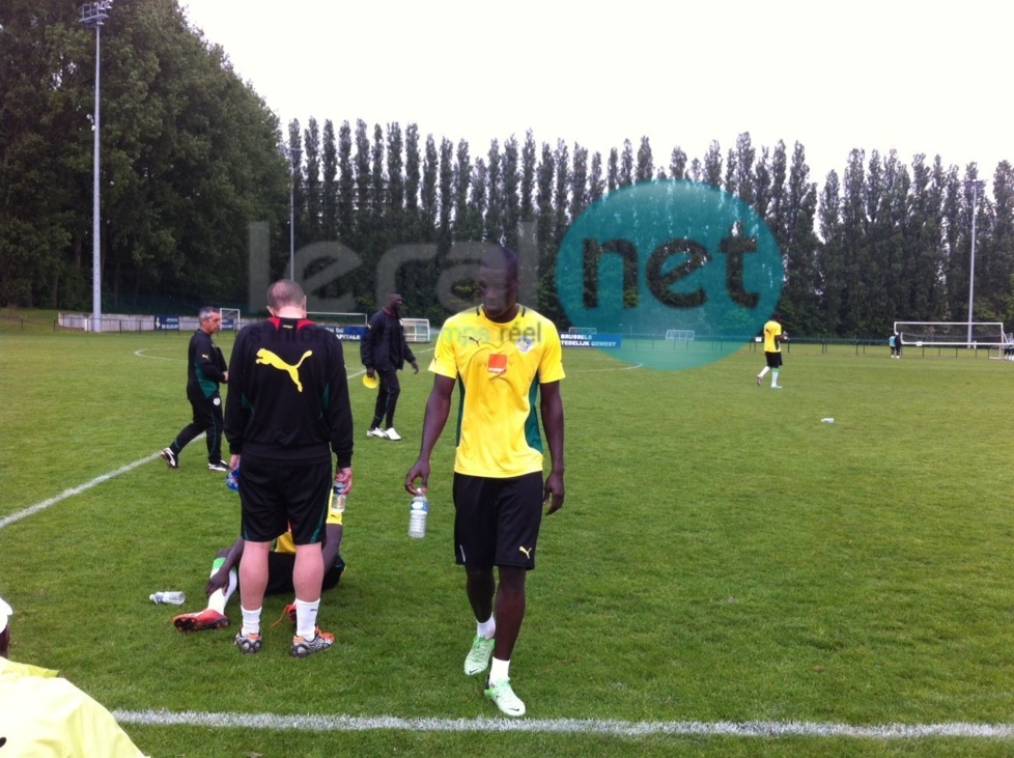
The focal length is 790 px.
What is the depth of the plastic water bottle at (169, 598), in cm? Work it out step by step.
Opposite edges: (148, 596), (185, 598)
Actual size ≈ 22.9 cm
Size in the image = √((185 - 148)² + (598 - 596)²) = 37 px
Depth = focal length · actual size / size in the image = 790 · 22.9 / 37 = 488.9 cm
